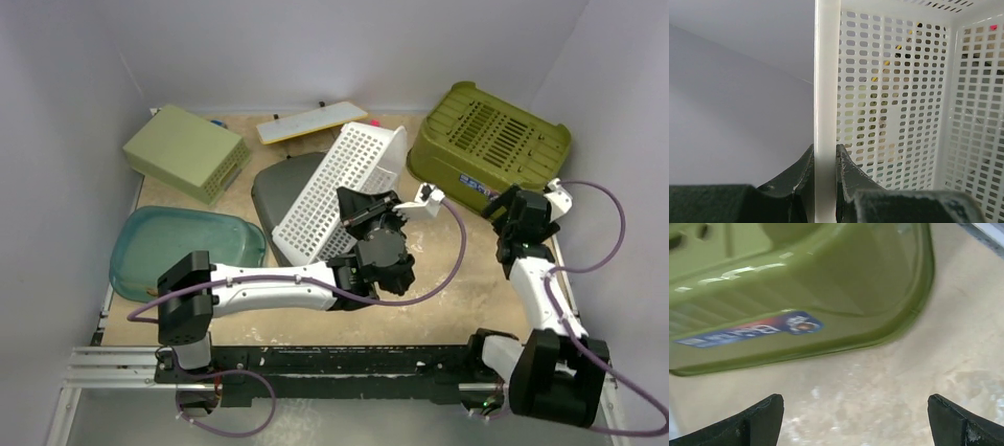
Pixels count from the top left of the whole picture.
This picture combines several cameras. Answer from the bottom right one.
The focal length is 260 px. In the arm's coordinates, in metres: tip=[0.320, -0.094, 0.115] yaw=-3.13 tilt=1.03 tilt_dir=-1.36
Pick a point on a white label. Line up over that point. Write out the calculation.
White label: pixel (750, 330)
Spot straight below the gripper: (890, 400)
Gap right in the image ~ -0.091 m
Gap up in the image ~ 0.054 m
Image right, in the arm's axes = (cos(yaw), sin(yaw)) = (cos(-3.13), sin(-3.13)) = (-1.000, -0.012)
Image up, in the arm's axes = (-sin(yaw), cos(yaw)) = (0.012, -1.000)
Move = gap right * image right + gap up * image up = -0.091 * (-1.000, -0.012) + 0.054 * (0.012, -1.000) = (0.092, -0.053) m
Target = tip + move = (0.320, -0.094) + (0.092, -0.053) = (0.412, -0.147) m
Distance to move = sqrt(0.092**2 + (-0.053)**2) = 0.106 m
Lined up before the move (within 0.02 m)? 0.106 >= 0.02, so no
